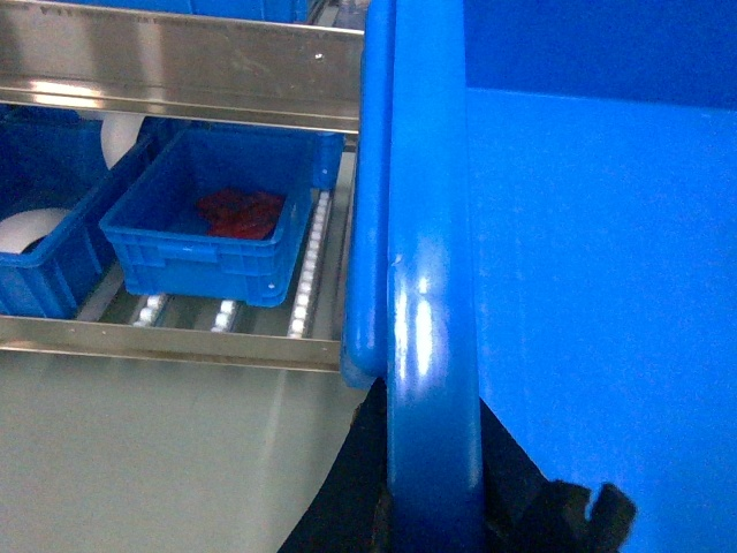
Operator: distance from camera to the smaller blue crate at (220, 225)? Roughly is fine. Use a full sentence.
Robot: The smaller blue crate at (220, 225) is at a depth of 106 centimeters.
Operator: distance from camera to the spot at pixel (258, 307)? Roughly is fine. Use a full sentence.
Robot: The spot at pixel (258, 307) is at a depth of 101 centimeters.
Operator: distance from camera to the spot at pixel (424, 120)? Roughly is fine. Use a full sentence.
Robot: The spot at pixel (424, 120) is at a depth of 9 centimeters.
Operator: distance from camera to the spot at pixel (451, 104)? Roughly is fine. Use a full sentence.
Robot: The spot at pixel (451, 104) is at a depth of 9 centimeters.
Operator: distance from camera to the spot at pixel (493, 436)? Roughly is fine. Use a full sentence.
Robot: The spot at pixel (493, 436) is at a depth of 8 centimeters.
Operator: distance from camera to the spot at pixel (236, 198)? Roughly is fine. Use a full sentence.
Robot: The spot at pixel (236, 198) is at a depth of 114 centimeters.
